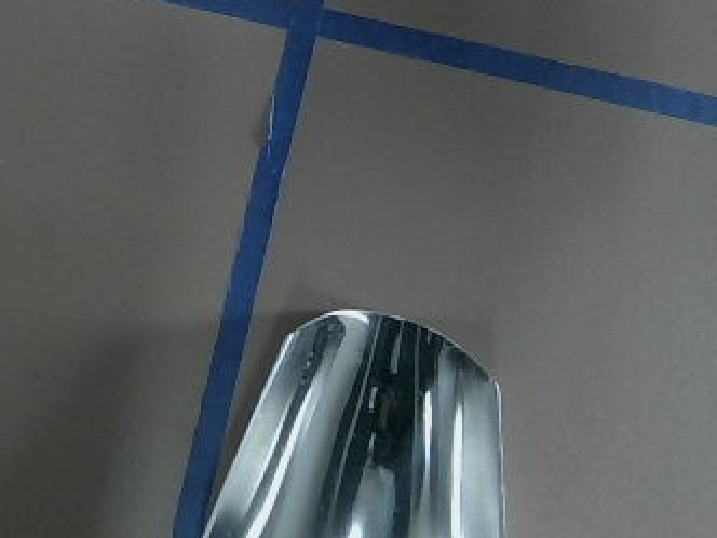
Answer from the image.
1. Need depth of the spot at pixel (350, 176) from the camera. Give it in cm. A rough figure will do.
34
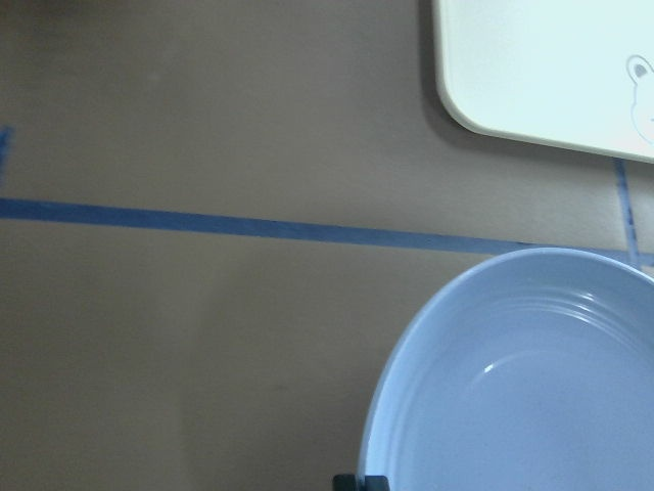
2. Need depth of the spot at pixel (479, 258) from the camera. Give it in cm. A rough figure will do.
30
